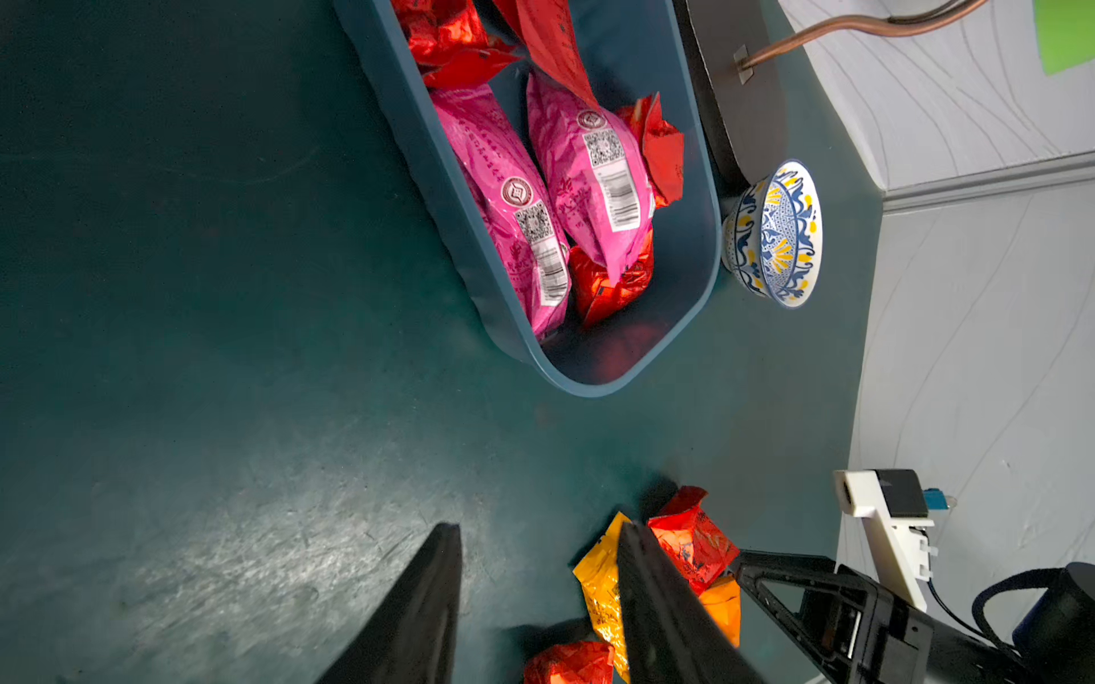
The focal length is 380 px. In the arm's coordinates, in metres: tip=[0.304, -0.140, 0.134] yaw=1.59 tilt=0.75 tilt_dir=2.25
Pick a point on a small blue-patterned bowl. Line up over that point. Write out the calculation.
Small blue-patterned bowl: at (793, 238)
Going straight down, the gripper lands at: (399, 434)
Offset right in the picture ≈ 0.360 m
Offset up in the picture ≈ 0.125 m
Picture right, in the arm's axes = (cos(yaw), sin(yaw)) = (cos(1.59), sin(1.59)) = (-0.019, 1.000)
Picture up, in the arm's axes = (-sin(yaw), cos(yaw)) = (-1.000, -0.019)
Move = offset right × picture right + offset up × picture up = 0.360 × (-0.019, 1.000) + 0.125 × (-1.000, -0.019) = (-0.132, 0.358) m
Target = tip + move = (0.304, -0.140) + (-0.132, 0.358) = (0.172, 0.218) m
Length of the move = √((-0.132)² + 0.358²) = 0.382 m
Lined up to begin with (within 0.02 m)? 0.382 ≥ 0.02, so no
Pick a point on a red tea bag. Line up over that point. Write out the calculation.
Red tea bag: at (701, 552)
Going straight down, the gripper lands at: (399, 434)
Offset right in the picture ≈ 0.218 m
Offset up in the picture ≈ -0.117 m
Picture right, in the arm's axes = (cos(yaw), sin(yaw)) = (cos(1.59), sin(1.59)) = (-0.019, 1.000)
Picture up, in the arm's axes = (-sin(yaw), cos(yaw)) = (-1.000, -0.019)
Move = offset right × picture right + offset up × picture up = 0.218 × (-0.019, 1.000) + (-0.117) × (-1.000, -0.019) = (0.113, 0.220) m
Target = tip + move = (0.304, -0.140) + (0.113, 0.220) = (0.417, 0.080) m
Length of the move = √(0.113² + 0.220²) = 0.247 m
Lined up to begin with (within 0.02 m)? 0.247 ≥ 0.02, so no
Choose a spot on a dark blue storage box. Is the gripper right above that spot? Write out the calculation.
Dark blue storage box: at (629, 39)
Going straight down, the gripper lands at: (399, 434)
Offset right in the picture ≈ 0.121 m
Offset up in the picture ≈ 0.206 m
Picture right, in the arm's axes = (cos(yaw), sin(yaw)) = (cos(1.59), sin(1.59)) = (-0.019, 1.000)
Picture up, in the arm's axes = (-sin(yaw), cos(yaw)) = (-1.000, -0.019)
Move = offset right × picture right + offset up × picture up = 0.121 × (-0.019, 1.000) + 0.206 × (-1.000, -0.019) = (-0.208, 0.117) m
Target = tip + move = (0.304, -0.140) + (-0.208, 0.117) = (0.096, -0.023) m
Length of the move = √((-0.208)² + 0.117²) = 0.239 m
Lined up (within 0.02 m)? 0.239 ≥ 0.02, so no
